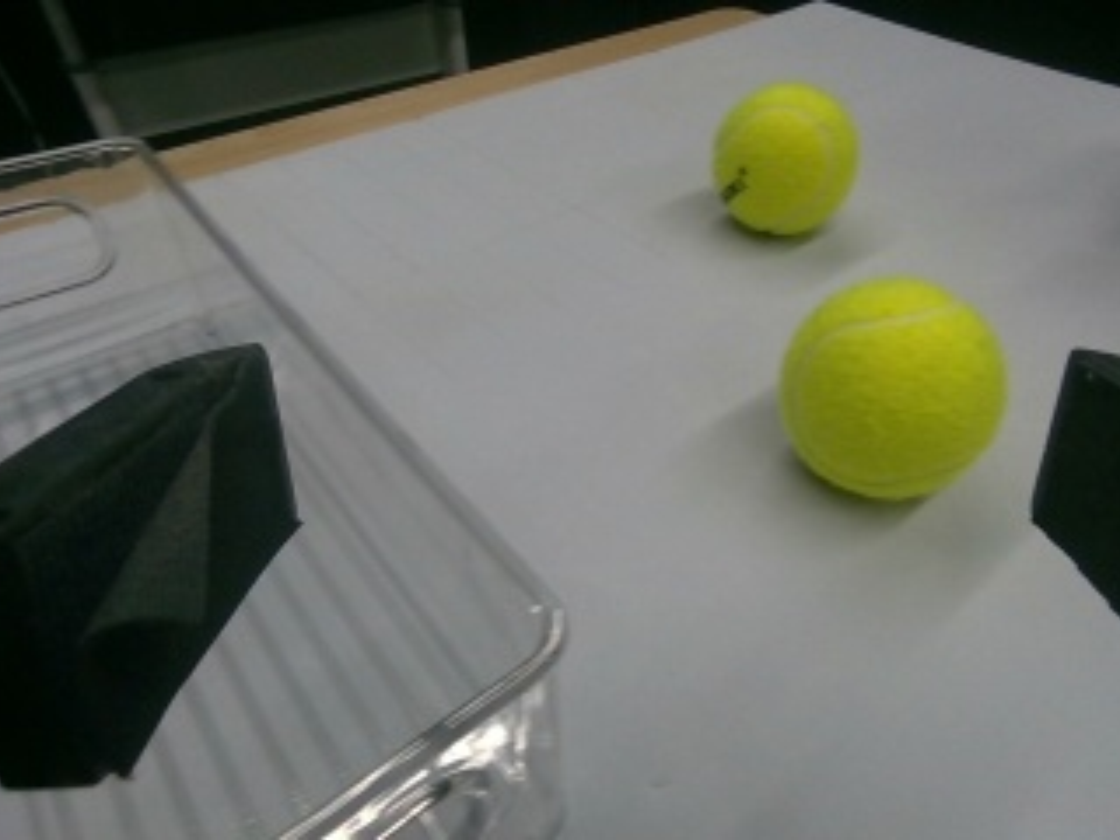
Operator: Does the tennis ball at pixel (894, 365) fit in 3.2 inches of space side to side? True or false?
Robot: true
